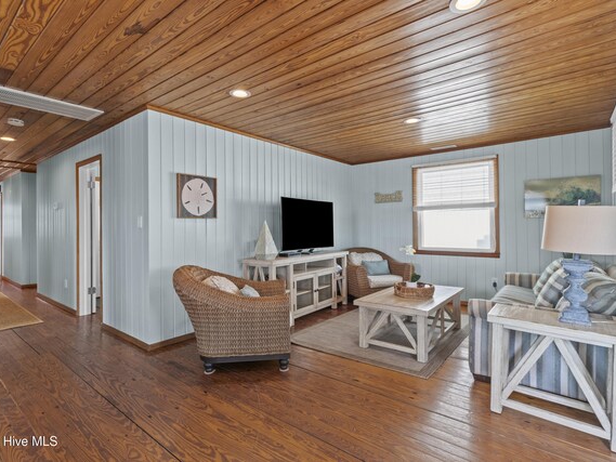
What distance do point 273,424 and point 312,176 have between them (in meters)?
3.93

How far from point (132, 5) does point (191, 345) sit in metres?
2.88

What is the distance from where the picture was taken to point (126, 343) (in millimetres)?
3500

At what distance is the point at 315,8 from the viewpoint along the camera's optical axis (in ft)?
5.95

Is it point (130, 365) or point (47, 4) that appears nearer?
point (47, 4)

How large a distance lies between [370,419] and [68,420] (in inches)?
74.5

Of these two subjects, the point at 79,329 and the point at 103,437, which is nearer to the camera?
the point at 103,437

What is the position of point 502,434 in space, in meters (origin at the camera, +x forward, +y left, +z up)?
(1.96, -1.12, -1.17)

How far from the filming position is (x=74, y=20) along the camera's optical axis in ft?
6.19

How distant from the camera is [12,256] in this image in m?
7.26

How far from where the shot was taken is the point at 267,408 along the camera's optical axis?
2247 millimetres

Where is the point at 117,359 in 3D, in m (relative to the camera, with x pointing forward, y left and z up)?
(3.07, 1.73, -1.17)

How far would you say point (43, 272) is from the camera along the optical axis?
5614 millimetres

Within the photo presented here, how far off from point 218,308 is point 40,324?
312 centimetres

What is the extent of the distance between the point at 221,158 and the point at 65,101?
1.51m

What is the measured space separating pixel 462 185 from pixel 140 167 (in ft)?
14.5

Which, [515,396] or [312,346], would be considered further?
[312,346]

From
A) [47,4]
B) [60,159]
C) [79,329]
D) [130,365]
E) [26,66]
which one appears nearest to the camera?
[47,4]

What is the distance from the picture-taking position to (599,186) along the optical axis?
4128 mm

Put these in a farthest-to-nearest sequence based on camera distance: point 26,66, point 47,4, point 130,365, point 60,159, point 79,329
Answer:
point 60,159, point 79,329, point 130,365, point 26,66, point 47,4

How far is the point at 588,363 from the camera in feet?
7.18

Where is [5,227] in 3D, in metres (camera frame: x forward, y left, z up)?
(7.72, 6.91, 0.07)

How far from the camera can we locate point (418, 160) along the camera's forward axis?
5.54 m
